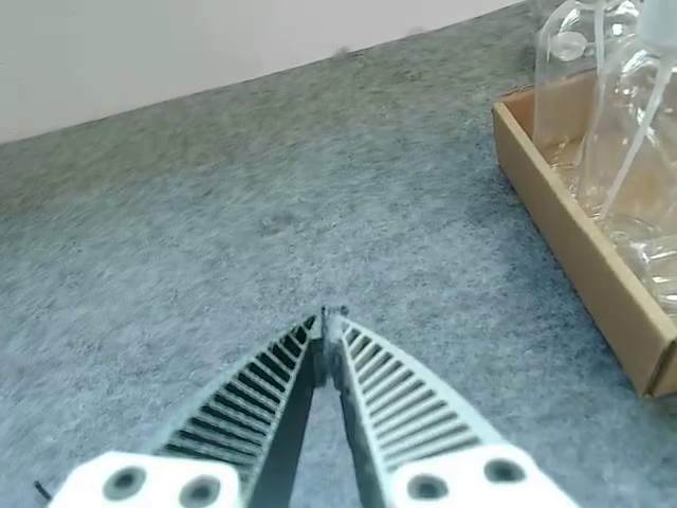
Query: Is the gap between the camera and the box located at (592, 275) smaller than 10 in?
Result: Yes
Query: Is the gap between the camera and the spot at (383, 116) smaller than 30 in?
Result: Yes
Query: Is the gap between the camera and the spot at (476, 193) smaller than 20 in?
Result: Yes
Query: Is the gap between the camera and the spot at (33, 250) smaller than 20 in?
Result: Yes
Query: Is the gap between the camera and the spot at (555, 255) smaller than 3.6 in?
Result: No
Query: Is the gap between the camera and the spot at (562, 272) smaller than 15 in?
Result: Yes
